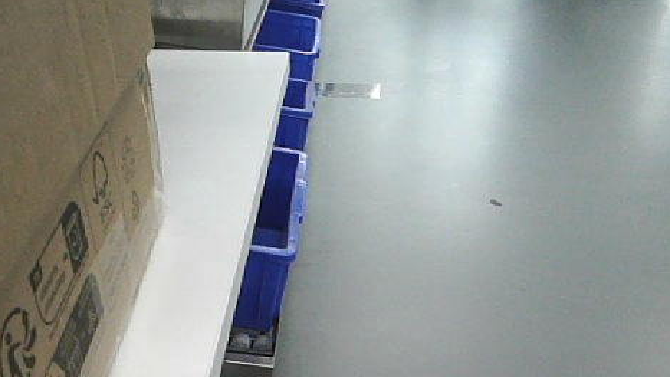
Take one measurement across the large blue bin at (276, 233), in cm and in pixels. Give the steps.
True size ≈ 38.8 cm
Edges: (255, 328), (296, 151)
Size in the image = √((296 - 255)² + (328 - 151)²) = 182 px
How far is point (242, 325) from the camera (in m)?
1.395
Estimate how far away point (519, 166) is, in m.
2.220
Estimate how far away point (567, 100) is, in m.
2.631
